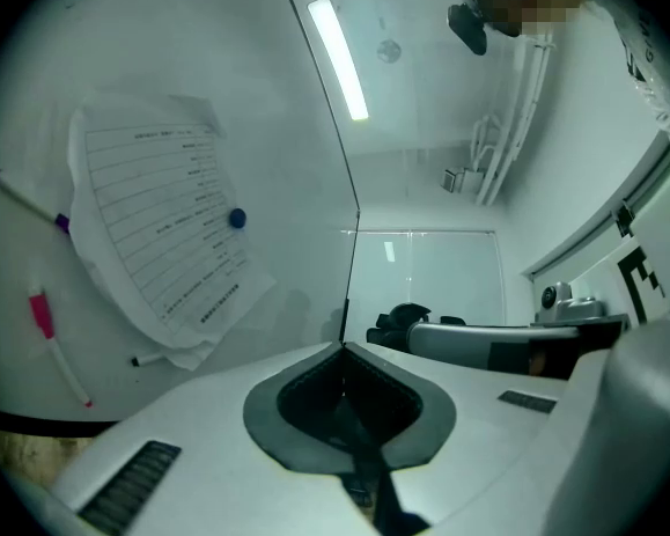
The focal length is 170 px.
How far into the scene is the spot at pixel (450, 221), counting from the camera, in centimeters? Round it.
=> about 225 cm
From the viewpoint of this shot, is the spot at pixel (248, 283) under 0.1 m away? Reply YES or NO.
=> NO
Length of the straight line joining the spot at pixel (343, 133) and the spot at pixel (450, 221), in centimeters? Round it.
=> about 225 cm
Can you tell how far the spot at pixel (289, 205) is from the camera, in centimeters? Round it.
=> about 41 cm
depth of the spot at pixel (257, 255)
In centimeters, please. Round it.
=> about 32 cm
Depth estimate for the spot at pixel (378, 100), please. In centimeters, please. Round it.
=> about 180 cm
